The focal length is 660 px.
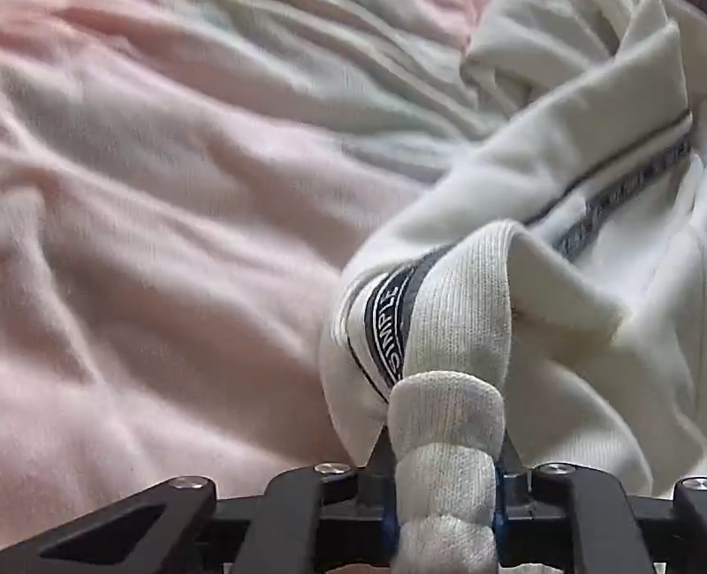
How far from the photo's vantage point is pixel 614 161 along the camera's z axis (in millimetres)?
384

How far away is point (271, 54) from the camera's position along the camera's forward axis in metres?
0.347

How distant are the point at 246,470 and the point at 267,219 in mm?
109

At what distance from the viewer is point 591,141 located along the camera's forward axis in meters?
0.381

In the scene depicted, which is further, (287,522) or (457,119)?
(457,119)

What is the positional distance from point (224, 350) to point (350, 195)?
0.103 meters

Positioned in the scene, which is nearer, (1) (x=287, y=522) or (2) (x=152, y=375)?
(1) (x=287, y=522)

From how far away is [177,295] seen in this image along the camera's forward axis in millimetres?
223

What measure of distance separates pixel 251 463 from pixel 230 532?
0.385ft

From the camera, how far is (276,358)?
9.01 inches

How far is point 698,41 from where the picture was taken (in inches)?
19.93

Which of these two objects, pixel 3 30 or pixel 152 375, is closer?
pixel 152 375

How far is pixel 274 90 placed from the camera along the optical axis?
12.86 inches

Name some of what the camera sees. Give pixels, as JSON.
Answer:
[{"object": "cream-white sweatshirt", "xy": [661, 231]}]

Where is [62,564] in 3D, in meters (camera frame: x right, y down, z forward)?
(-0.037, 0.034, 0.071)

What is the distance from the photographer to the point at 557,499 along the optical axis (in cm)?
10.0

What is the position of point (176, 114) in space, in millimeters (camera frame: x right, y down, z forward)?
(-79, -74, 275)

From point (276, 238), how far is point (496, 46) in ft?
0.922
